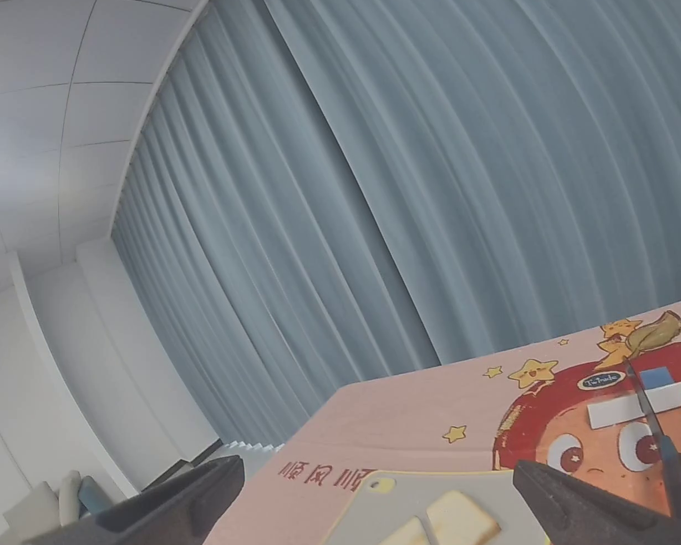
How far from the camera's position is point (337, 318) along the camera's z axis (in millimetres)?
1368

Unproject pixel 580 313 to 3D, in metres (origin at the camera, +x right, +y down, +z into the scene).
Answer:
(0.790, 0.110, 0.748)

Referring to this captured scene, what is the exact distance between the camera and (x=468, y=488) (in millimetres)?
238

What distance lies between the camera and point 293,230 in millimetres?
1364

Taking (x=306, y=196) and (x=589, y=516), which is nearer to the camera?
(x=589, y=516)

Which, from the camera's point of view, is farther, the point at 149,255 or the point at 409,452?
the point at 149,255

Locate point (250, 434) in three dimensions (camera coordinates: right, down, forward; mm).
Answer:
(-870, 1455, 2367)

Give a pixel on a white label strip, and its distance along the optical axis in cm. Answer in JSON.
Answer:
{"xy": [631, 407], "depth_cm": 18.8}

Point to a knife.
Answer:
(673,456)

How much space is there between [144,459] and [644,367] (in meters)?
3.918

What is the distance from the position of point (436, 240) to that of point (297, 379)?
1211 mm

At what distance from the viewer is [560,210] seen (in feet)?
2.389

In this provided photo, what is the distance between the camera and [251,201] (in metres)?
1.470

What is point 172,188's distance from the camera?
1.877 meters

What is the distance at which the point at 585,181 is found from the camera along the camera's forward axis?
26.02 inches

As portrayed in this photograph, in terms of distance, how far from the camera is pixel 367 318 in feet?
4.074

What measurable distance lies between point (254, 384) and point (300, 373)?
1.875ft

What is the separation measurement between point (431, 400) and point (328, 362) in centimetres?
107.8

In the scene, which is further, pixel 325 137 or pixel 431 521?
pixel 325 137
